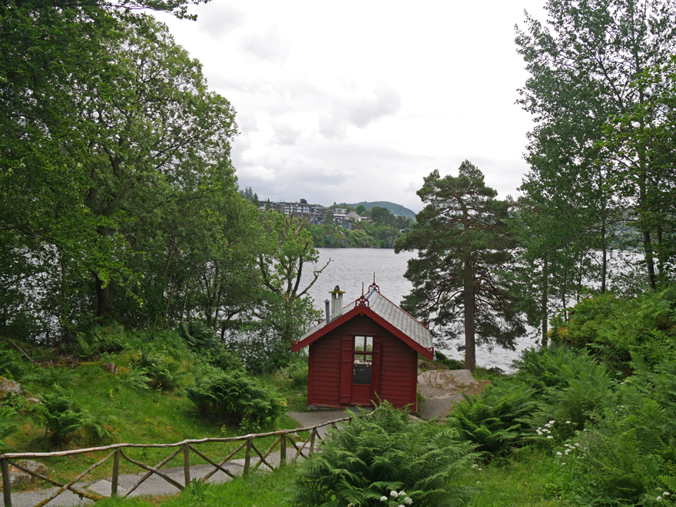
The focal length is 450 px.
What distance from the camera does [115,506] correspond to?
646 centimetres

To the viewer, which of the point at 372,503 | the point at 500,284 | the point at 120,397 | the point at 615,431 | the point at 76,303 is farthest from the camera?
the point at 500,284

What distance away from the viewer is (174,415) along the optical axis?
12.4m

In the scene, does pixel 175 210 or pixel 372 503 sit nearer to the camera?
pixel 372 503

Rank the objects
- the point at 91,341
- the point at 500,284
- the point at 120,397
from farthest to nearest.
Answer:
the point at 500,284 → the point at 91,341 → the point at 120,397

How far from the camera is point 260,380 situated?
19.8m

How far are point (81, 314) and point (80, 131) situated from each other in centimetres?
851

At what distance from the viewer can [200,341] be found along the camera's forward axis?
19.6 meters

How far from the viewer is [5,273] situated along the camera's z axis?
1538 centimetres

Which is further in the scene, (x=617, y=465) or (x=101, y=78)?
(x=101, y=78)

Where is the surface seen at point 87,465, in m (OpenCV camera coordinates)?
(-4.91, 4.15, 8.74)

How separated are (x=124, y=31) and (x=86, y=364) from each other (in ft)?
42.4

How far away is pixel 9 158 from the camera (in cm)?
1145

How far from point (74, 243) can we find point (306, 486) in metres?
9.69

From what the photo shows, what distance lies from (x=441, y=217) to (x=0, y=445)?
24.2 m

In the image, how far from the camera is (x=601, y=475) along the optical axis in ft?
18.7

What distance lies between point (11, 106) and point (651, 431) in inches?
642

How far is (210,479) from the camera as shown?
8.52 m

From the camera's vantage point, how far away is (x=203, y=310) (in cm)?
2694

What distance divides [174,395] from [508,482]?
10233mm

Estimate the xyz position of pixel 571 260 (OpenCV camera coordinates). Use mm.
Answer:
(9862, 309, 18844)

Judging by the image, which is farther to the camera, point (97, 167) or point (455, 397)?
point (455, 397)

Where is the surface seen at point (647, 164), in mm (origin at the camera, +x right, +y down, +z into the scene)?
(8910, -2550, 12805)
